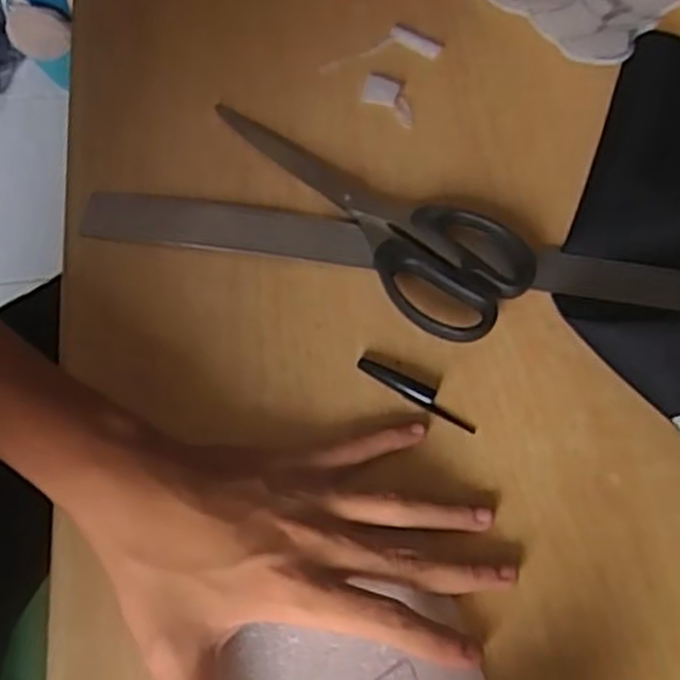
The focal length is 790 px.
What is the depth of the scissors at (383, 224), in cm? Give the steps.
Opposite edges: (219, 115), (534, 251)
True size parallel to the image plane ≈ 19.0 cm
Size in pixels = √((534 − 219)² + (251 − 115)²) = 343 px
Depth = focal length × true size / size in pixels = 790 × 19.0 / 343 = 43.8 cm
